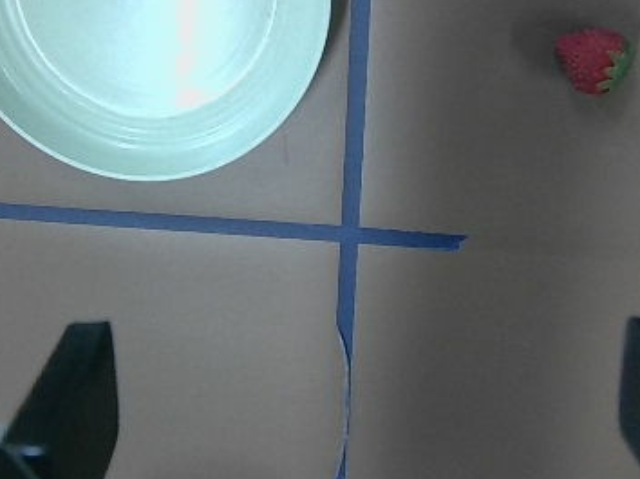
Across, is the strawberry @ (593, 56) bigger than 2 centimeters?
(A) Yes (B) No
A
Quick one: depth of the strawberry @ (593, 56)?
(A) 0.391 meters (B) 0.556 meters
A
